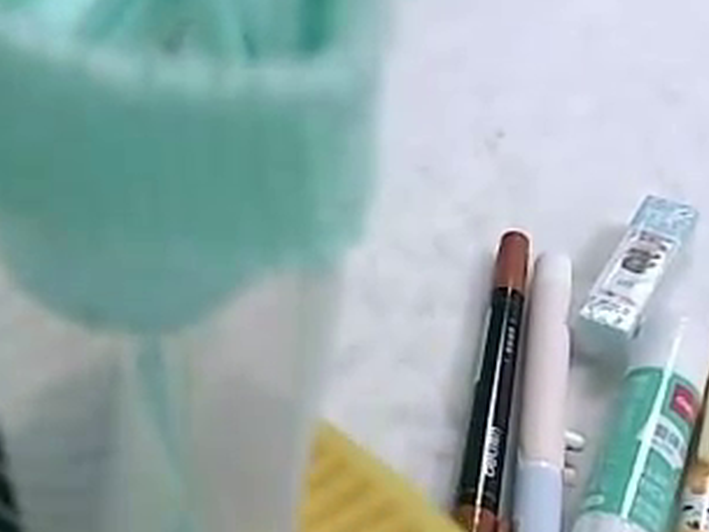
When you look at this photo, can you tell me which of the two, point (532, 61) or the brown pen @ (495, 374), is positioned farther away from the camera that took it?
I'd go with point (532, 61).
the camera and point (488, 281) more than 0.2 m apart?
yes
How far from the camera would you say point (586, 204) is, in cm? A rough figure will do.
Point (586, 204) sits about 36 cm away.
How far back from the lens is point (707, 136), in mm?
Approximately 383 mm.
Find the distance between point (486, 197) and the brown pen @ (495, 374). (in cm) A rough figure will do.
Just about 8 cm.
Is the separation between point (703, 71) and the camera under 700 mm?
yes
